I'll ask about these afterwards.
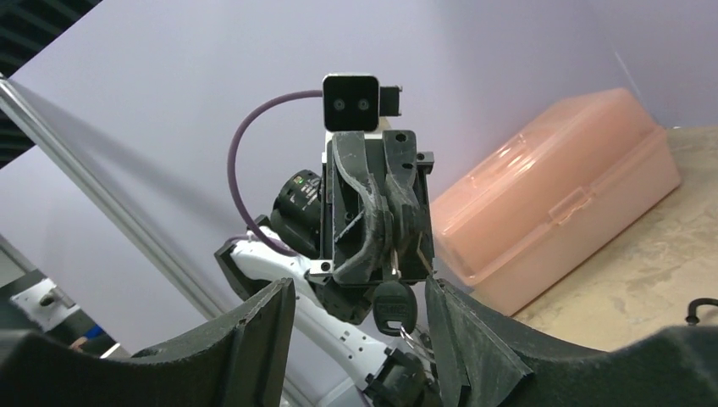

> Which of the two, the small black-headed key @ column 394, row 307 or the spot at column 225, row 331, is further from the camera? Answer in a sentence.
The small black-headed key @ column 394, row 307 lies farther out.
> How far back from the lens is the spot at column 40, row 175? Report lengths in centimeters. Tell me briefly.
Roughly 87.0 cm from the viewpoint.
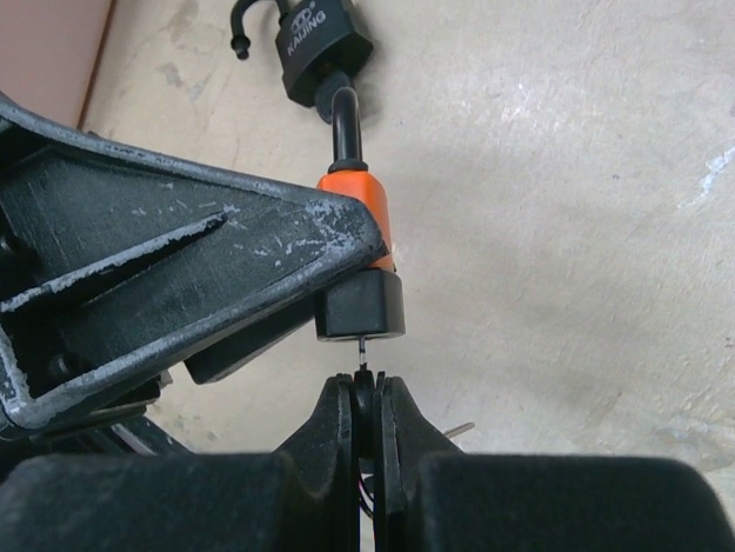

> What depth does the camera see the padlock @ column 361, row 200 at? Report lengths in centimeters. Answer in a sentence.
The depth is 11.8 cm.
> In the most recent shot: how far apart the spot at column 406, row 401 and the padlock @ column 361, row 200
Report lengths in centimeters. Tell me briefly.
About 4.7 cm.
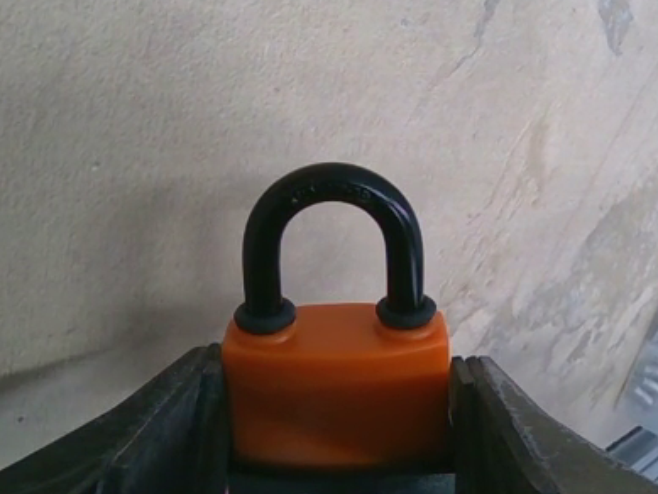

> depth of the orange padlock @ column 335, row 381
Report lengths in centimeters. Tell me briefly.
About 12.9 cm from the camera.
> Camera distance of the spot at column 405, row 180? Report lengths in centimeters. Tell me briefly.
Estimated at 20.5 cm.
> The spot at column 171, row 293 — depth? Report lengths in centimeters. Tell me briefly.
16.2 cm or so.
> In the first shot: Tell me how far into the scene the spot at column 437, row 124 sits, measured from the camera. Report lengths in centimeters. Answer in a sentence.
Its depth is about 79.2 cm.
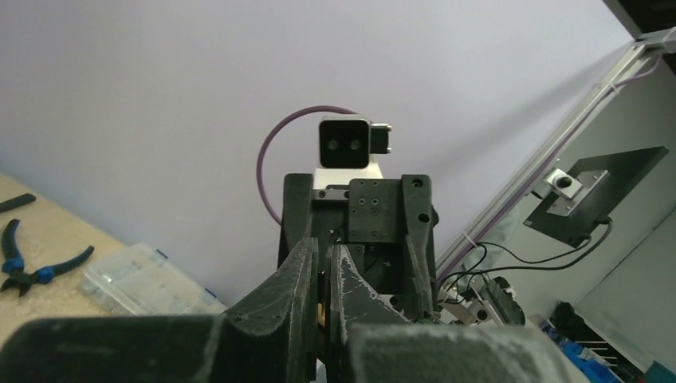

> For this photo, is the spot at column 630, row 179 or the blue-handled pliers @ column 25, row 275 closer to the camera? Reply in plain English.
The blue-handled pliers @ column 25, row 275, by the look of it.
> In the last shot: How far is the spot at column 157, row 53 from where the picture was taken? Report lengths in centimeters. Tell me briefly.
Roughly 61.0 cm.
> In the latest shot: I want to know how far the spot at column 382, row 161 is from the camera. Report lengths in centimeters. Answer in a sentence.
I'd estimate 68.9 cm.
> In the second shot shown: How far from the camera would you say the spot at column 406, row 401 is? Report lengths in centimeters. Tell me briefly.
Depth: 11.2 cm.
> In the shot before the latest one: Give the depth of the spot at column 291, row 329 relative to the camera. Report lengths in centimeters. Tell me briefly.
Around 13.3 cm.
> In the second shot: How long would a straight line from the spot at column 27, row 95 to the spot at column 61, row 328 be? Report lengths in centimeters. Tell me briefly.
Estimated: 41.9 cm.
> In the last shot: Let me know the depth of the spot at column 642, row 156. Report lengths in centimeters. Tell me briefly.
Looks like 58.4 cm.
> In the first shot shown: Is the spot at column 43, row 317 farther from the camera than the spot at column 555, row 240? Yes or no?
Yes.
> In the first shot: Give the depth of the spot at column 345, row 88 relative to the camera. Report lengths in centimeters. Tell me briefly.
Depth: 27.1 cm.
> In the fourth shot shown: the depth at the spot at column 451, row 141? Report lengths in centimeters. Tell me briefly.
Depth: 68.6 cm.
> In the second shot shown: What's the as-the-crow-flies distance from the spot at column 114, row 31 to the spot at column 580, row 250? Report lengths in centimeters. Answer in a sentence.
I get 45.9 cm.
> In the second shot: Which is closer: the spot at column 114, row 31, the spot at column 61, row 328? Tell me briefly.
Looks like the spot at column 61, row 328.
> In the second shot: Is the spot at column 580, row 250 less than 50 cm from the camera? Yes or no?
Yes.
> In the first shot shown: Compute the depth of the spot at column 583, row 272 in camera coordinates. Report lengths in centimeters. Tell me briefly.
63.1 cm.
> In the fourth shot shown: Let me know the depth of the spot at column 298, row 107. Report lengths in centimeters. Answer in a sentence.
The depth is 65.0 cm.
